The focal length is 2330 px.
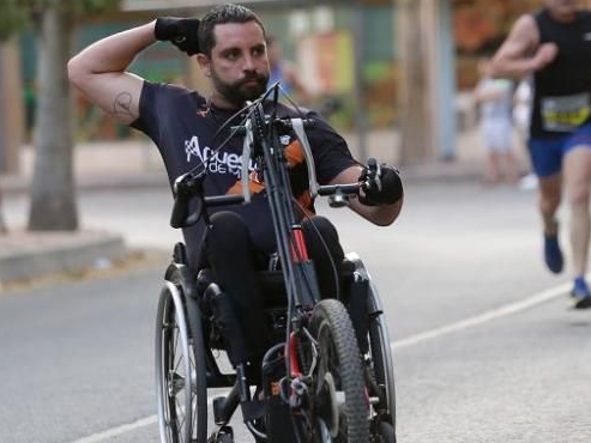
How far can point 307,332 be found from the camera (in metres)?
6.88

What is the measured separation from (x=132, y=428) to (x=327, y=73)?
1194 inches

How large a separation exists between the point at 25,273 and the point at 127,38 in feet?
39.7

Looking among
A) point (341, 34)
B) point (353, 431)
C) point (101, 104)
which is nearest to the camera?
point (353, 431)

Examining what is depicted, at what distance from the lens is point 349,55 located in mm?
39193

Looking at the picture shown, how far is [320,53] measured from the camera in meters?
39.3

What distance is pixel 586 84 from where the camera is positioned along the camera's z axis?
13885 millimetres

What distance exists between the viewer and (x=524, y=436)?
853 centimetres

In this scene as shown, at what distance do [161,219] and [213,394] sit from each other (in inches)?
703

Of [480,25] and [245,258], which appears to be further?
[480,25]

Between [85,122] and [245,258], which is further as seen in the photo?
[85,122]

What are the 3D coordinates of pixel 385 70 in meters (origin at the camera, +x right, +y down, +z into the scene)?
(1.61, -2.72, 41.78)

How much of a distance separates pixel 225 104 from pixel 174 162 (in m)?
0.25

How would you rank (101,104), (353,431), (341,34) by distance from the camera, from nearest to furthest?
(353,431), (101,104), (341,34)

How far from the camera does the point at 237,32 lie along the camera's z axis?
23.9ft

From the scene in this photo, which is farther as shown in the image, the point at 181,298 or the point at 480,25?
the point at 480,25

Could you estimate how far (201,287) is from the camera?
23.8ft

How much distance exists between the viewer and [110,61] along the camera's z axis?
25.2ft

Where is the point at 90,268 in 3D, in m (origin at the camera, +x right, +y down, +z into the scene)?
(-1.81, 0.42, 20.60)

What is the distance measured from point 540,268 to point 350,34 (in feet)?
73.4

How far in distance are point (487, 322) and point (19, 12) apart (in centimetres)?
1923

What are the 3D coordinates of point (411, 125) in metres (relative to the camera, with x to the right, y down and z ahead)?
(2.06, -1.71, 41.31)

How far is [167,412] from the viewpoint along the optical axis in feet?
25.2
